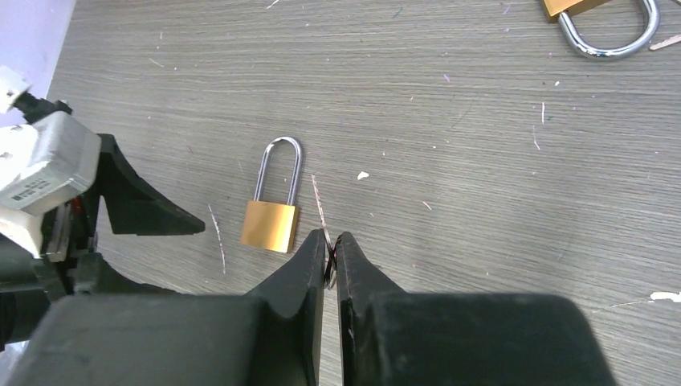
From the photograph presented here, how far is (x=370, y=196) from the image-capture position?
0.313 meters

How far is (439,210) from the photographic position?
286 millimetres

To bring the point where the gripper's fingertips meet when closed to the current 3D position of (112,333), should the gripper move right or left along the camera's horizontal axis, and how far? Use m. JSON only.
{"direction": "left", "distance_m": 0.017}

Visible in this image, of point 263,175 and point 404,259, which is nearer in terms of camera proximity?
point 404,259

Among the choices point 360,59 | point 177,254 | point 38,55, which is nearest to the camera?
point 360,59

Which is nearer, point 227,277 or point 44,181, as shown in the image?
point 44,181

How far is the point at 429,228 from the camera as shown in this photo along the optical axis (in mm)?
287

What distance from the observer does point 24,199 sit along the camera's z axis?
17.1cm

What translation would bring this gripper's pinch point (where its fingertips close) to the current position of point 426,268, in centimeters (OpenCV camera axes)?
(7.7, 4.0, 13.4)

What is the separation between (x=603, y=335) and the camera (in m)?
0.230

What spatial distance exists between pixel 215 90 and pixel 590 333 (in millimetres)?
440

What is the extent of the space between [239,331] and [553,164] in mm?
287

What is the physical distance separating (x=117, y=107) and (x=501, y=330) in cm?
57.8

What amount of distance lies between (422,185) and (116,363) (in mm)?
282

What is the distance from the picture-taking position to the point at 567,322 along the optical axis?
1.25 inches

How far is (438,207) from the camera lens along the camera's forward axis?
287 millimetres

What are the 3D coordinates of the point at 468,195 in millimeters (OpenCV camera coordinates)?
(107, -2, 279)

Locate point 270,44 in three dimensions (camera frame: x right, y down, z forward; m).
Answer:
(-0.075, -0.173, 0.392)

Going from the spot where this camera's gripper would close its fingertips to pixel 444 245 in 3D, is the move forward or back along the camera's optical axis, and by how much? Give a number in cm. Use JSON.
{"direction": "forward", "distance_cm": 13.1}

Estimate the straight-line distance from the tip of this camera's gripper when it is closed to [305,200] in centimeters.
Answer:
19.2

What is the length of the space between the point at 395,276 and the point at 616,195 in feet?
0.554

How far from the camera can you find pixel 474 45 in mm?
298

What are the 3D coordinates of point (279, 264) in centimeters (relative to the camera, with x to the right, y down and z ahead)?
(-5.5, 6.6, 33.9)

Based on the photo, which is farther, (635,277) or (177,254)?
(177,254)

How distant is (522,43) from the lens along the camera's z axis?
0.281 meters

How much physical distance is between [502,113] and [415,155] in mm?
76

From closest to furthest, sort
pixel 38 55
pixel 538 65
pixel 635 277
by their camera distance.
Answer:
pixel 635 277 < pixel 538 65 < pixel 38 55
